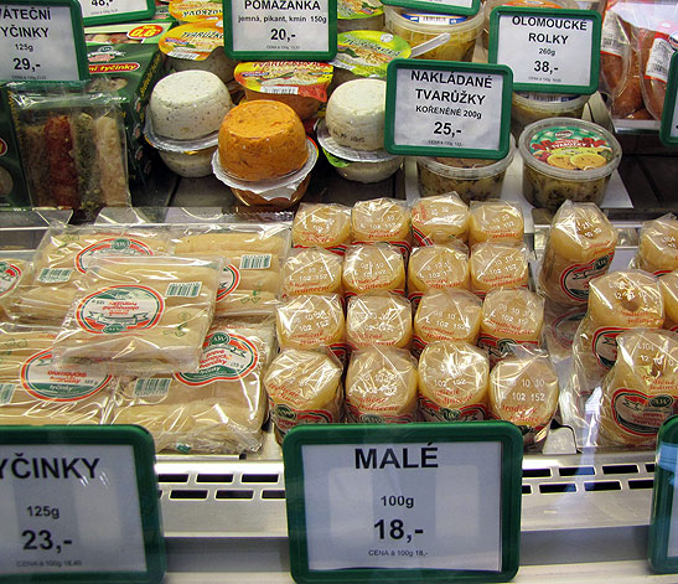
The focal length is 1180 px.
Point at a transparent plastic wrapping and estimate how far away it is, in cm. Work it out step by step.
Pixel: (207, 393)
Endpoints: (110, 423), (274, 350)
Size in pixels = √((274 - 110)² + (423 - 350)²) = 180 px
Real size ≈ 14.4 cm
Depth = focal length × real size / size in pixels = 1180 × 14.4 / 180 = 94.4 cm
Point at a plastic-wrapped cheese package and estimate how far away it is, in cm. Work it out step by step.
Pixel: (140, 314)
Endpoints: (55, 341), (216, 290)
Size in pixels = √((216 - 55)² + (341 - 290)²) = 169 px
Real size ≈ 14.1 cm
Depth = focal length × real size / size in pixels = 1180 × 14.1 / 169 = 98.4 cm
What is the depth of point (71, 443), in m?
0.777
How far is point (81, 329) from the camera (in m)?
0.968
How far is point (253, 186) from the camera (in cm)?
119.1
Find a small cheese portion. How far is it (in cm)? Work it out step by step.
Pixel: (189, 104)
Endpoints: (150, 117), (228, 93)
Size in pixels = √((228 - 150)² + (117 - 93)²) = 82 px
Real size ≈ 8.5 cm
Depth = focal length × real size / size in pixels = 1180 × 8.5 / 82 = 122.3 cm
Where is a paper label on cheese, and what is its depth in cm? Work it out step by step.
Pixel: (61, 380)
Endpoints: (20, 375), (107, 384)
Size in pixels = √((107 - 20)² + (384 - 375)²) = 87 px
Real size ≈ 7.1 cm
Depth = focal length × real size / size in pixels = 1180 × 7.1 / 87 = 96.3 cm
